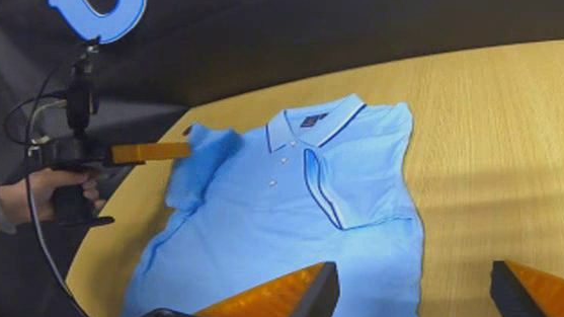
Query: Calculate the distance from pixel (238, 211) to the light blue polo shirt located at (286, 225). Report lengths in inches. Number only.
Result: 3.6
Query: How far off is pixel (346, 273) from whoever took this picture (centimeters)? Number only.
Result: 28.3
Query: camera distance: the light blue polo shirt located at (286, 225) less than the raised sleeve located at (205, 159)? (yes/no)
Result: Yes.
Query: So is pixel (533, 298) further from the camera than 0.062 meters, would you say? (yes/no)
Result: Yes.
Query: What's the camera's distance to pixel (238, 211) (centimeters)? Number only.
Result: 43.9
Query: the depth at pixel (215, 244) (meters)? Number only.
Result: 0.412
